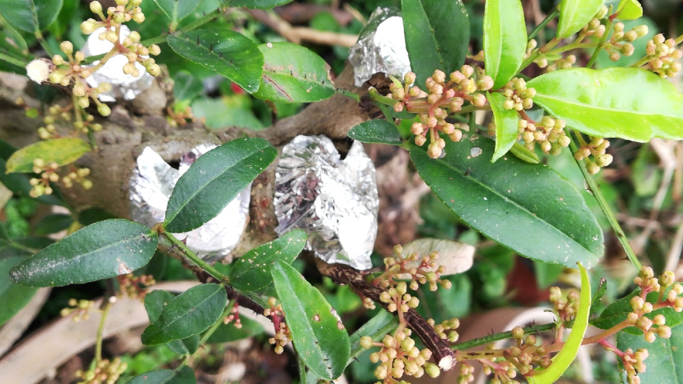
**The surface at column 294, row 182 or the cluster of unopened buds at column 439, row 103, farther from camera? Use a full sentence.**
Given the surface at column 294, row 182 and the cluster of unopened buds at column 439, row 103, the farther one from the lens is the surface at column 294, row 182.

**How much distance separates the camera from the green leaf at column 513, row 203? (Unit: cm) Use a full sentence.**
The z-distance from the camera to the green leaf at column 513, row 203 is 22.3 centimetres.

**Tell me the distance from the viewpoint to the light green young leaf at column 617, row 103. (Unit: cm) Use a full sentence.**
The range from the camera to the light green young leaf at column 617, row 103 is 20.7 centimetres.

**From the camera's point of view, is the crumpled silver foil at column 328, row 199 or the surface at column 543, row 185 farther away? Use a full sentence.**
Given the surface at column 543, row 185 and the crumpled silver foil at column 328, row 199, the farther one from the lens is the crumpled silver foil at column 328, row 199.

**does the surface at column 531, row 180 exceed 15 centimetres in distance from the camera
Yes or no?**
Yes

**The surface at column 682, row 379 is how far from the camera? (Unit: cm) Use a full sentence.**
The depth of the surface at column 682, row 379 is 22.9 centimetres.

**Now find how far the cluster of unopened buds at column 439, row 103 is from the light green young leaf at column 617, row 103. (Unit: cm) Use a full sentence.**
Taking depth into account, the light green young leaf at column 617, row 103 and the cluster of unopened buds at column 439, row 103 are 5.6 centimetres apart.

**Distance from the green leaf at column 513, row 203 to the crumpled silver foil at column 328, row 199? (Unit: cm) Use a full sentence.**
In the real scene, the crumpled silver foil at column 328, row 199 and the green leaf at column 513, row 203 are separated by 7.6 centimetres, point to point.

